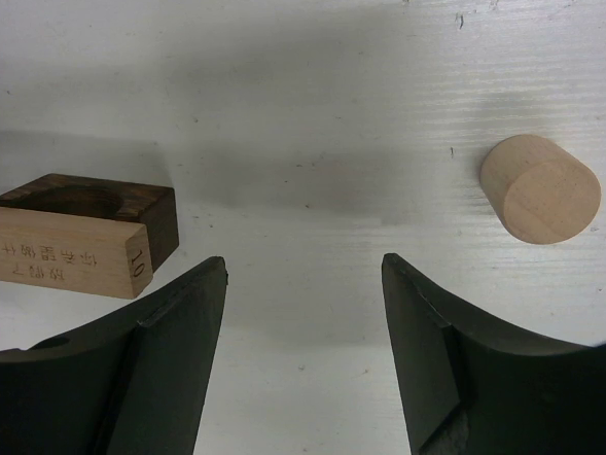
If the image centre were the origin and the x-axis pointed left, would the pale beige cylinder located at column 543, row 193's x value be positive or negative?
negative
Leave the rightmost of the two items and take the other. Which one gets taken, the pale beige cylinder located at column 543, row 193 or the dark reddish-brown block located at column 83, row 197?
the dark reddish-brown block
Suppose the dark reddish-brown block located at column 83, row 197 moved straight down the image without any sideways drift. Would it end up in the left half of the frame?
yes
